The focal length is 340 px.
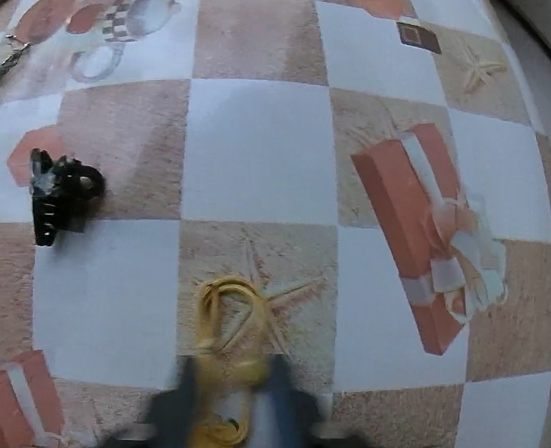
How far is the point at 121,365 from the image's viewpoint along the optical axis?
0.374 feet

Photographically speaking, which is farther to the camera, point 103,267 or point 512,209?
point 512,209

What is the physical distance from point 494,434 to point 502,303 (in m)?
0.065

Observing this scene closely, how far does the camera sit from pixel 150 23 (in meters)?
0.150

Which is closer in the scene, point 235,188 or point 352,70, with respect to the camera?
point 235,188

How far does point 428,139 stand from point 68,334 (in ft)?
0.595

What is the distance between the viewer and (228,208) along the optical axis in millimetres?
132

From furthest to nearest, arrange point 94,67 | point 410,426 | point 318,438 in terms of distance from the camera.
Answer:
point 94,67 → point 410,426 → point 318,438

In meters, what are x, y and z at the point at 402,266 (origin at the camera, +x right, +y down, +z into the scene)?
(0.053, 0.016, 0.135)

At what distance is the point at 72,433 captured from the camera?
0.340 feet

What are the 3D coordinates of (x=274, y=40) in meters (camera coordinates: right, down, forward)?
(0.002, -0.092, 0.154)

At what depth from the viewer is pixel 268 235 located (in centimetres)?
13.2

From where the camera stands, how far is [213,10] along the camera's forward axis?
155 mm

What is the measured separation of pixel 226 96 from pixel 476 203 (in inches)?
4.90

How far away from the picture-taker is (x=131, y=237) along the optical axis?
0.411ft

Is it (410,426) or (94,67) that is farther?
(94,67)

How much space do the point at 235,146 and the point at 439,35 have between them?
0.148 meters

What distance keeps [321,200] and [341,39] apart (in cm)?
9.2

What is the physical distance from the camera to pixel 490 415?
122 mm

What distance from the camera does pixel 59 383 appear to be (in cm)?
10.8

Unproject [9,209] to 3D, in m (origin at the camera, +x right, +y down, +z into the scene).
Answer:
(-0.118, -0.012, 0.121)

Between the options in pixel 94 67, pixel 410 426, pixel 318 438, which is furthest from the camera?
pixel 94 67

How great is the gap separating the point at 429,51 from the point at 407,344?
15.6 cm
